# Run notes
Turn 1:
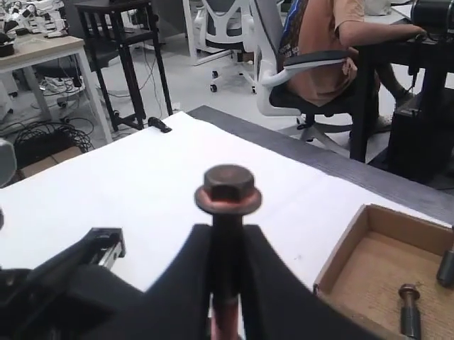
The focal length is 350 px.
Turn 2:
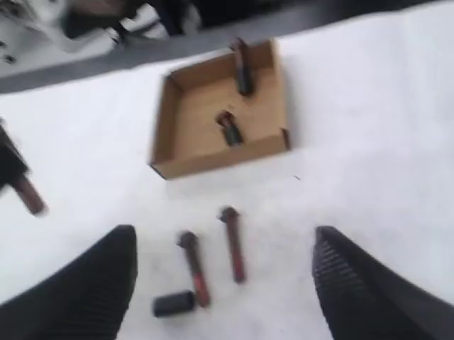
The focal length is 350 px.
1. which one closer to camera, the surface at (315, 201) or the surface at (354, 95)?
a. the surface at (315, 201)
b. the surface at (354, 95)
a. the surface at (315, 201)
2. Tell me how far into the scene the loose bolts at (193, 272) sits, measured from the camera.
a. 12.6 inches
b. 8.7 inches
a. 12.6 inches
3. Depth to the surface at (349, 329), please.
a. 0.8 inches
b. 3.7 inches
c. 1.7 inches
b. 3.7 inches
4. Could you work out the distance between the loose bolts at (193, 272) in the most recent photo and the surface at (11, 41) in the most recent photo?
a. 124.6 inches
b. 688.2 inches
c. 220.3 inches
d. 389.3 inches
a. 124.6 inches
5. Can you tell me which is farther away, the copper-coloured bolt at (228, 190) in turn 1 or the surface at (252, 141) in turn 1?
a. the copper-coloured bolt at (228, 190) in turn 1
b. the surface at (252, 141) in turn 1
b. the surface at (252, 141) in turn 1
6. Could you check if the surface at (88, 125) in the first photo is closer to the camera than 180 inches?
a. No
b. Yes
b. Yes
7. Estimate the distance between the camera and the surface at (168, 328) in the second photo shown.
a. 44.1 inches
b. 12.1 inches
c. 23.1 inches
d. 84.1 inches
b. 12.1 inches
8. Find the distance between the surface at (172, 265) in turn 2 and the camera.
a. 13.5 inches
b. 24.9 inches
a. 13.5 inches
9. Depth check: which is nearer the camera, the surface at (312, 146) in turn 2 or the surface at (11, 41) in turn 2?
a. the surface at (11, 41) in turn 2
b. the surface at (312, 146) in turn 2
b. the surface at (312, 146) in turn 2
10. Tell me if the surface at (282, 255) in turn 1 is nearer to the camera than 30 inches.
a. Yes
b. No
a. Yes
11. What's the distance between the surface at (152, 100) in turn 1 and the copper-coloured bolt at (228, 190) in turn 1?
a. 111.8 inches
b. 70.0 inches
a. 111.8 inches
